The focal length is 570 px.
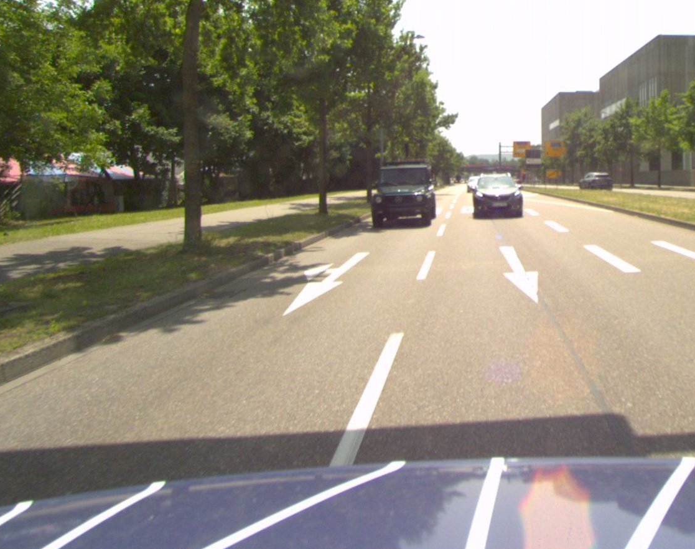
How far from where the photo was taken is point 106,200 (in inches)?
1300

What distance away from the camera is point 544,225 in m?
16.0

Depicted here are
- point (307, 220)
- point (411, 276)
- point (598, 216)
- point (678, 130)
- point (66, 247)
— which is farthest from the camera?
point (678, 130)

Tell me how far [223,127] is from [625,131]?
52197 mm

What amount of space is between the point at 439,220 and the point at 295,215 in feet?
18.4

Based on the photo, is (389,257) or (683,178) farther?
(683,178)

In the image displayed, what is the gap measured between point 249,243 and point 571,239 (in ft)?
24.7

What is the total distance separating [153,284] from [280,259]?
2.91 meters

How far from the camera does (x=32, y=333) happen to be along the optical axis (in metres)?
7.19

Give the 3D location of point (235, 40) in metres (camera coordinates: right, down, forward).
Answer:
(-2.63, -5.74, 14.37)

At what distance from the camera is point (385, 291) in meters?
8.60

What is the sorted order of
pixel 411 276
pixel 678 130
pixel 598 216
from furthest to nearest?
1. pixel 678 130
2. pixel 598 216
3. pixel 411 276

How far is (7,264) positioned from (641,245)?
12020 millimetres

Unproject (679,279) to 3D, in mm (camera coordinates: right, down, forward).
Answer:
(4773, 162, 7398)

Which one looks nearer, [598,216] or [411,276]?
[411,276]

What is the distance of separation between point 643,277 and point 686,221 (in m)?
6.51

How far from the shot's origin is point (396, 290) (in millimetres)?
8531

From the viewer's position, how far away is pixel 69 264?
1214 centimetres

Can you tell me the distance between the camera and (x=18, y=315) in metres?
8.55

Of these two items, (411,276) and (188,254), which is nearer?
(411,276)

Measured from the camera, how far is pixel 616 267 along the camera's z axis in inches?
345

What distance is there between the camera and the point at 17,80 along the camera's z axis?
2277cm

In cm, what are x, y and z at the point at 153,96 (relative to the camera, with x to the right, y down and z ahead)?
(-971, -950, 3247)
